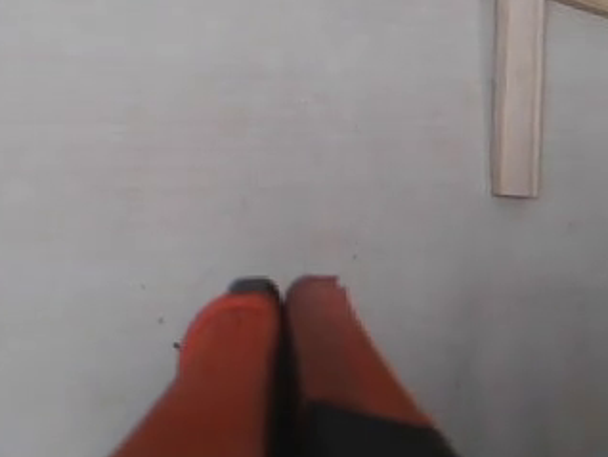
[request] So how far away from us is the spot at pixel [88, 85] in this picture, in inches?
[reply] 11.3 inches
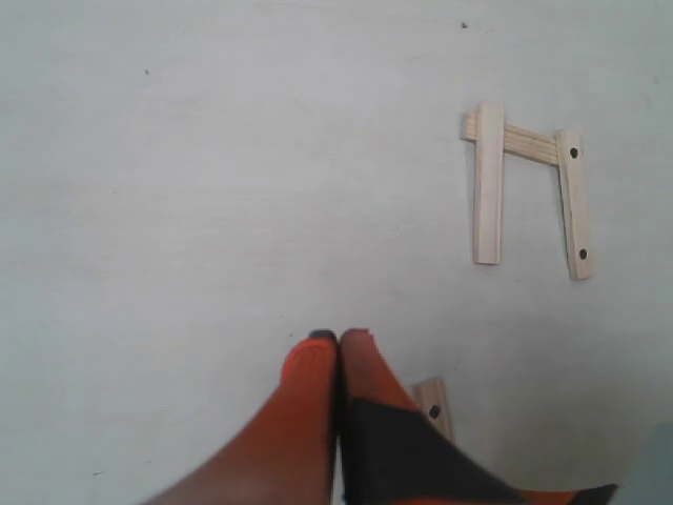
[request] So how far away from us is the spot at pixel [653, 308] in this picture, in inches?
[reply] 16.7 inches
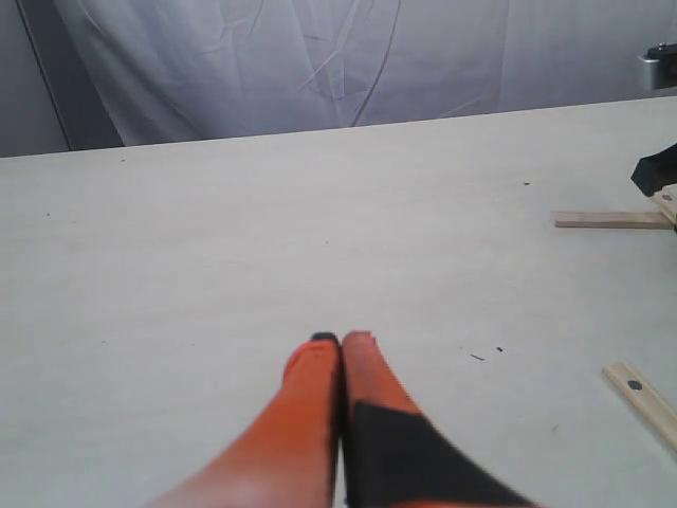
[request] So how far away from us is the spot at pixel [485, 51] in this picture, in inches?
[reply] 31.0 inches
